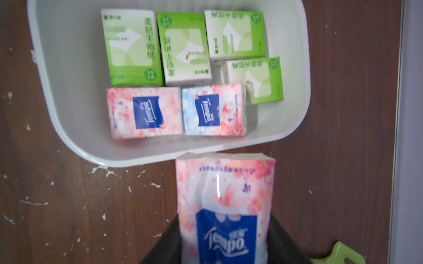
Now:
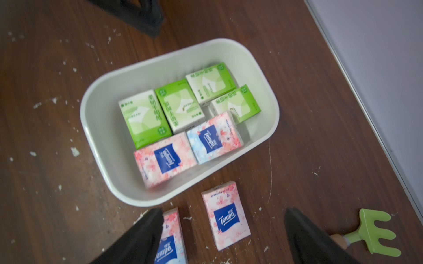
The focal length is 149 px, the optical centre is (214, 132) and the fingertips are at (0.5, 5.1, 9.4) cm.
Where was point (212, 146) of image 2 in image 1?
[207, 120]
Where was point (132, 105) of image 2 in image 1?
[120, 22]
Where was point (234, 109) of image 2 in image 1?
[252, 85]
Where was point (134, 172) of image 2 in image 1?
[103, 114]
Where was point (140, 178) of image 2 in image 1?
[107, 124]
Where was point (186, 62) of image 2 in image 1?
out of view
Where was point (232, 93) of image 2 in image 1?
[256, 61]
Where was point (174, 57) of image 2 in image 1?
out of view
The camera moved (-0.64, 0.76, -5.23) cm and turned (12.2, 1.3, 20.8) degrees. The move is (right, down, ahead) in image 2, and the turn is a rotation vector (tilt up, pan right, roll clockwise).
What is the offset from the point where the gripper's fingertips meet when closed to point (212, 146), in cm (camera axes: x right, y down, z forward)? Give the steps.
Same point in image 1: (207, 120)
Lens distortion: small
With the camera's turn undone = (207, 120) rotated by (-12.2, -1.3, -20.8) degrees = (206, 155)
Parallax in y = 155 - 146 = 9 px, too small to triangulate
Depth by eye ~ 22.2 cm
Right of the camera ~ -0.4 cm
Down from the camera ~ 1.9 cm
Offset = (right, down, depth) - fingertips = (-0.4, 1.9, 22.2) - (0.5, 5.1, 9.4) = (-0.9, -3.2, 12.8) cm
Between the fingers? no
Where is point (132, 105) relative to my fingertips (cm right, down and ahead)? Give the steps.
Same point in image 1: (120, 22)
Lens distortion: small
With the camera's turn undone = (120, 22) rotated by (-12.2, -1.3, -20.8) degrees = (100, 99)
Parallax in x = 100 - 132 = -32 px
Pixels from centre = 100 - 214 = -114 px
Depth = (focal length * move right - pixels from centre * move ahead) / parallax = (149 * (-0.64) - (-114) * (-5.23)) / (-32) = (-95.36 - 596.22) / (-32) = -691.58 / (-32) = 21.6 cm
Right of the camera ~ -12.0 cm
Down from the camera ~ -3.7 cm
Offset = (right, down, depth) - fingertips = (-12.0, -3.7, 21.6) - (0.5, 5.1, 9.4) = (-12.5, -8.8, 12.2) cm
Between the fingers? no
